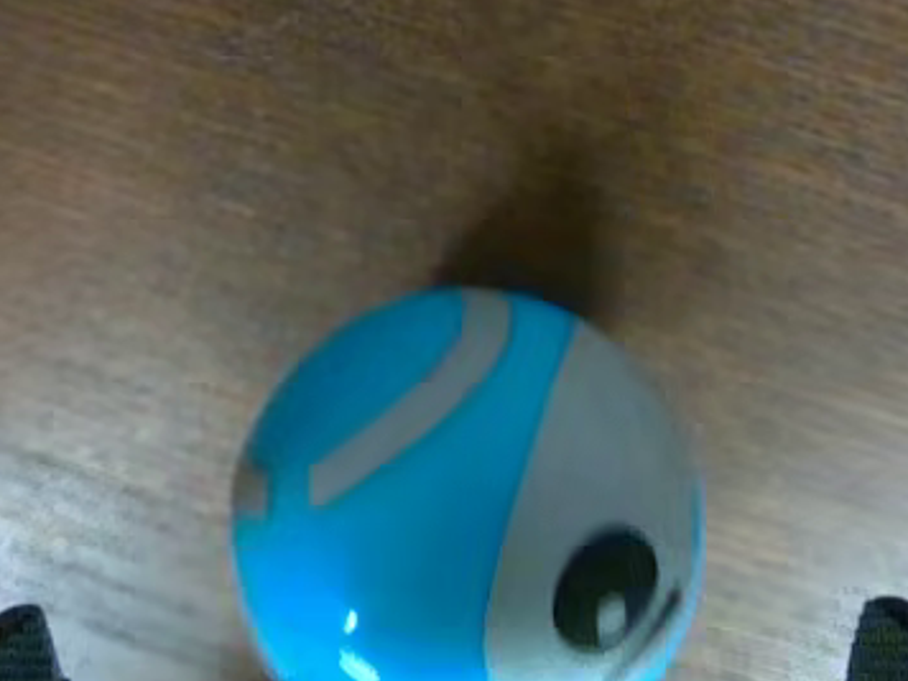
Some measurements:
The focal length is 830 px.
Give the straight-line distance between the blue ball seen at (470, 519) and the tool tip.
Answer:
Around 2.1cm to the blue ball seen at (470, 519).
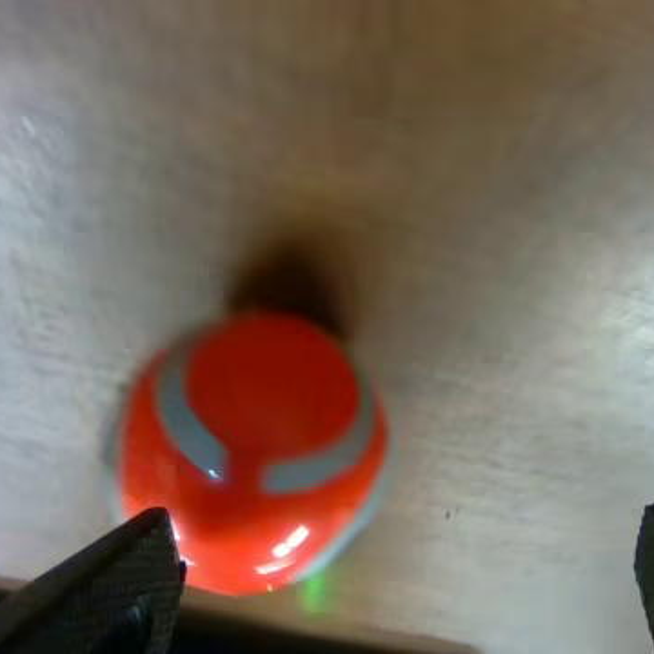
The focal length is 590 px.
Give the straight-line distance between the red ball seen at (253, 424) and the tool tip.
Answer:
Around 3.7cm to the red ball seen at (253, 424).
